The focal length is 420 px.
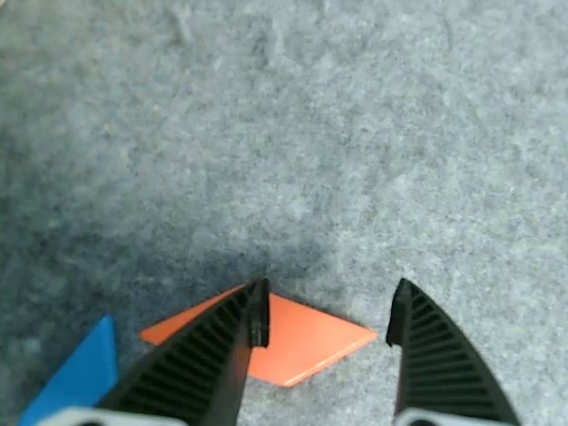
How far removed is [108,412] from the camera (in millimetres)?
72

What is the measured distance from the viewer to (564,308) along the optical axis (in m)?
0.17

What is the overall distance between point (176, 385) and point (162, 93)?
0.10 metres

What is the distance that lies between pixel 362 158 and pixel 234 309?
0.263ft

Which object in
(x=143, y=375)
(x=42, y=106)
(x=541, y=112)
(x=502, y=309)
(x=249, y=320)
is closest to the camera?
(x=143, y=375)

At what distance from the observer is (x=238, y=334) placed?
0.10 metres

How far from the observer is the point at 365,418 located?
0.470 feet

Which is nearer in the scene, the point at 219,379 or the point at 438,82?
the point at 219,379

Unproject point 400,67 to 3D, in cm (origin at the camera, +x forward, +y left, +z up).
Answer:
(17.1, -4.8, 5.9)

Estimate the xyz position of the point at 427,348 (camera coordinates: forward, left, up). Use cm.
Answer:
(9.9, -3.4, -3.2)

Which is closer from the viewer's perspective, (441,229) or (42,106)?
(42,106)

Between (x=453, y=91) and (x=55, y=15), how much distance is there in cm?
15.2

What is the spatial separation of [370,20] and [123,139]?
4.26 inches

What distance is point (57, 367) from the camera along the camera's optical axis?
0.415 ft

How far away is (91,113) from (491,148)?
0.504 ft

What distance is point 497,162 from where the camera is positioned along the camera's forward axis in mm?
173

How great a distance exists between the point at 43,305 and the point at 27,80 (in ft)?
0.23

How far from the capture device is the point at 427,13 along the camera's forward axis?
179 mm

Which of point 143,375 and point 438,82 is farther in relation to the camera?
point 438,82

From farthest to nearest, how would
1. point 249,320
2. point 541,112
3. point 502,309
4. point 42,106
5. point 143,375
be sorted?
point 541,112 > point 502,309 > point 42,106 > point 249,320 > point 143,375

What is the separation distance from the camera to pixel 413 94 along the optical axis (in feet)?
0.56

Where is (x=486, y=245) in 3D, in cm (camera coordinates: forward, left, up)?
(16.5, -8.0, -1.3)

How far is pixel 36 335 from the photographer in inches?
5.00
